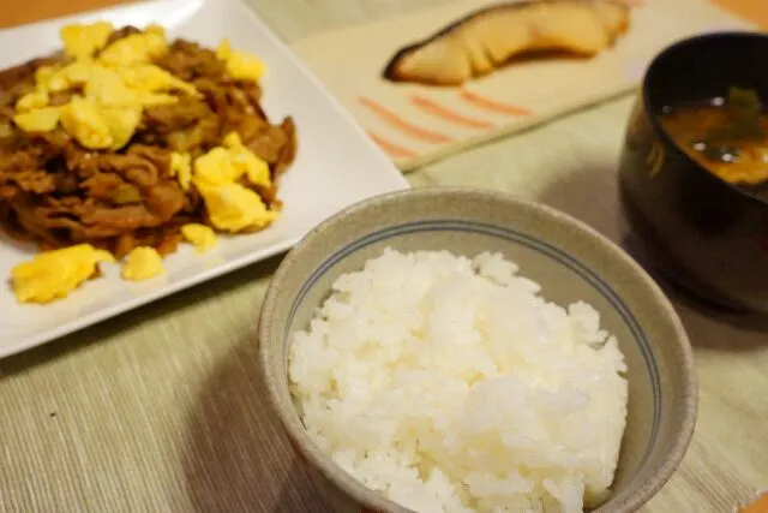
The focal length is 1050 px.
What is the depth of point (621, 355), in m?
0.34
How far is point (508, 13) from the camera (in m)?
0.52
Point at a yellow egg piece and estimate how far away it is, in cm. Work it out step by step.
Pixel: (55, 273)
Endpoints: (13, 290), (108, 252)
Size in pixels = √((108 − 13)² + (290 − 252)²) = 102 px
True size ≈ 3.7 cm
Depth = focal length × true size / size in pixels = 1050 × 3.7 / 102 = 38.1 cm
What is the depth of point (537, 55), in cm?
52.7
